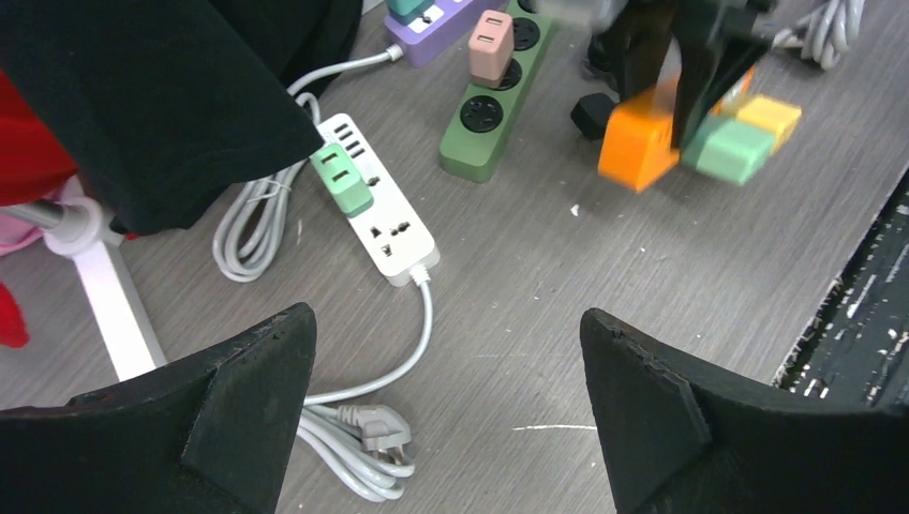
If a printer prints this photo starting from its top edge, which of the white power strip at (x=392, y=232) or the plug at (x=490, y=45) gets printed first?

The plug.

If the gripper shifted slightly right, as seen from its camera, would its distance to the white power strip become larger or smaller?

Larger.

